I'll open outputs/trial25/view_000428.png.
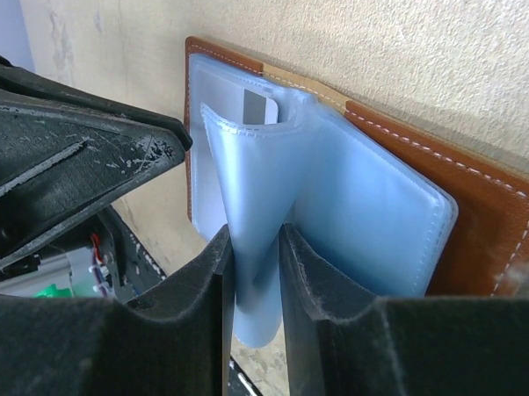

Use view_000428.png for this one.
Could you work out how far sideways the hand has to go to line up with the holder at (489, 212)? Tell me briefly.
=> About 54 mm right.
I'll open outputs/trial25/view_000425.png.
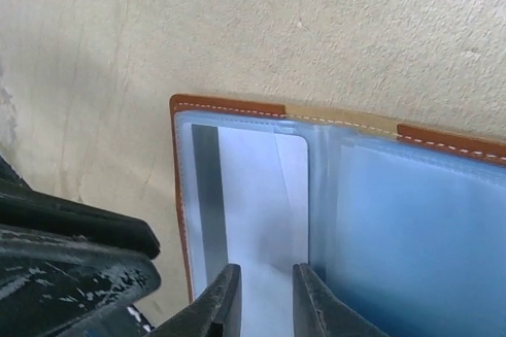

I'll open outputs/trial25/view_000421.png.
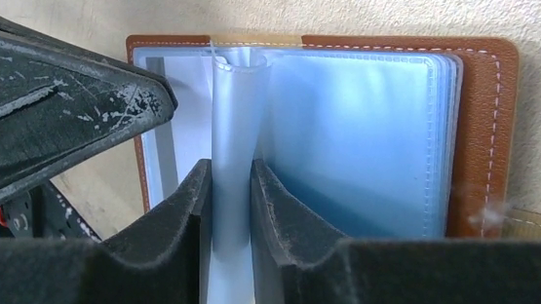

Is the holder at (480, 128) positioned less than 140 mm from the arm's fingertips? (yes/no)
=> yes
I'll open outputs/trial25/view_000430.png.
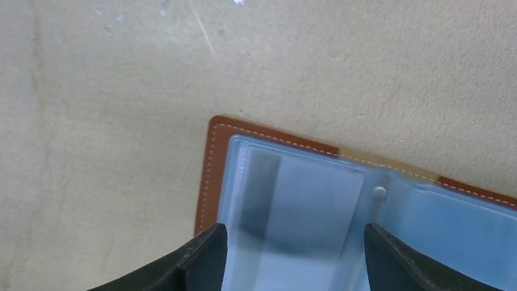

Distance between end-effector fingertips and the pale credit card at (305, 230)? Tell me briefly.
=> approx 16 mm
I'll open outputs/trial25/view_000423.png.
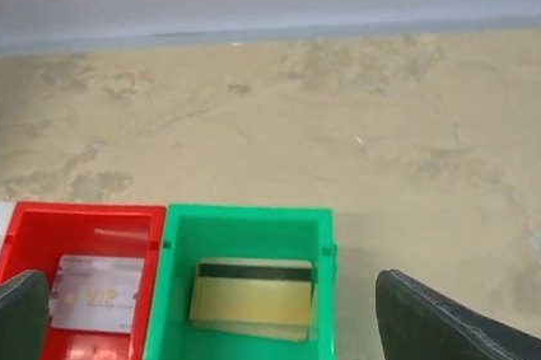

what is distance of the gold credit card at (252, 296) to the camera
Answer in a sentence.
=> The camera is 434 mm from the gold credit card at (252, 296).
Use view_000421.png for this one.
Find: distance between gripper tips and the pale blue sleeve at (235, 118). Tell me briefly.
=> My estimate: 22 mm.
